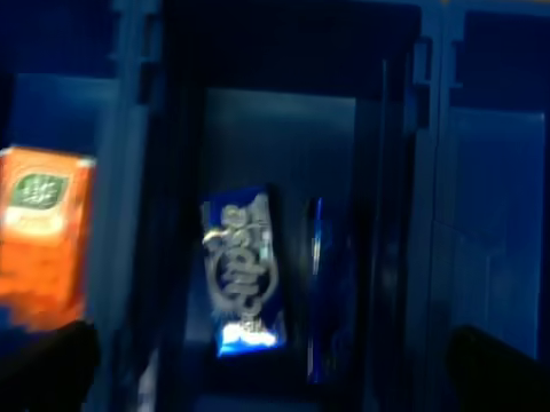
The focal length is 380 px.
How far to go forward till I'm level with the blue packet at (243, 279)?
about 0.061 meters
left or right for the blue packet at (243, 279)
left
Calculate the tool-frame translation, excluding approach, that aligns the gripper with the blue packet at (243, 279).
left: 0.016 meters, down: 0.035 meters
